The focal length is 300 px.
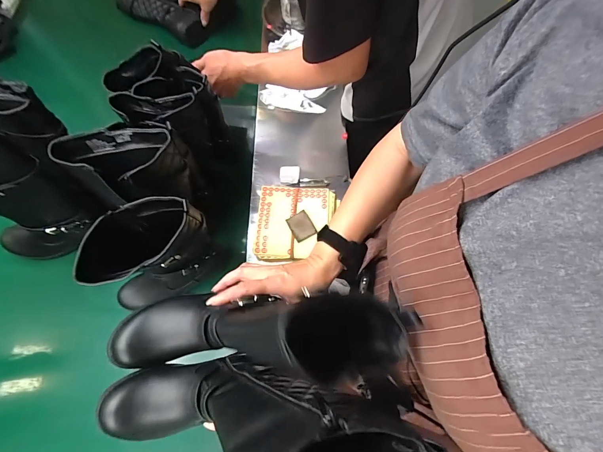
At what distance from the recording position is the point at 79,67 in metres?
1.192

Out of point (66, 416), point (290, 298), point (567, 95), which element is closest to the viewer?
point (567, 95)

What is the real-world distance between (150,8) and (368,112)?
32.62 inches

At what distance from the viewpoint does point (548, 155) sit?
7.67 inches

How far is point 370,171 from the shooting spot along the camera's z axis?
44.1cm

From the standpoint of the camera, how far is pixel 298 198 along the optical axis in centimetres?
71.3

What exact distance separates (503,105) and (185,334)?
0.396 metres

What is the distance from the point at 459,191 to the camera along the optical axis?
243 millimetres

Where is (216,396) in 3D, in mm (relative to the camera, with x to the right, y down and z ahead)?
(-82, 166, 294)

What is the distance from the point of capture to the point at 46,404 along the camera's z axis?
2.126ft

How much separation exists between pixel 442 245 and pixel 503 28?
0.187 metres

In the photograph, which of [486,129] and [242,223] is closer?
[486,129]

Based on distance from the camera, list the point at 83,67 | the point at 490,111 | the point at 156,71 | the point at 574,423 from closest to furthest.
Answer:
1. the point at 574,423
2. the point at 490,111
3. the point at 156,71
4. the point at 83,67

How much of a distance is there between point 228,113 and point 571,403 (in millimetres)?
1566

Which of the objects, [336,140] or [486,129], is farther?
[336,140]

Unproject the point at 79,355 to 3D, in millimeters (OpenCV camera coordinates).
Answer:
(-497, 290, 679)

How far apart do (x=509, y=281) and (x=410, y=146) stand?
0.742ft

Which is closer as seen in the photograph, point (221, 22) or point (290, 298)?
point (290, 298)

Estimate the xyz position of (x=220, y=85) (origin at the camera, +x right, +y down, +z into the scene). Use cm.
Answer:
(-17.3, -30.1, 65.1)

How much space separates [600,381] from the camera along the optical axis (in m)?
0.167

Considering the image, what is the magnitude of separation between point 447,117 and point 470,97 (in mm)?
31

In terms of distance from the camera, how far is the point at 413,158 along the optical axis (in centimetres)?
38.8

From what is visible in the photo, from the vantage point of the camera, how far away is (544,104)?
20.9 cm
